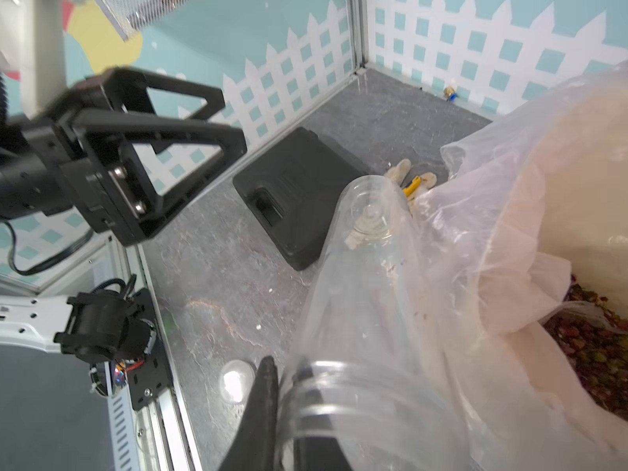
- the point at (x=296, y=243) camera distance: 41.8 centimetres
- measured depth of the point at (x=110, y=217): 13.7 centimetres
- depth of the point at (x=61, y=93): 14.3 centimetres
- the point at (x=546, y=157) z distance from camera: 17.5 centimetres
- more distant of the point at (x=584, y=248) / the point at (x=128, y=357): The point at (x=128, y=357)
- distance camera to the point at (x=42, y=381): 46.2 centimetres
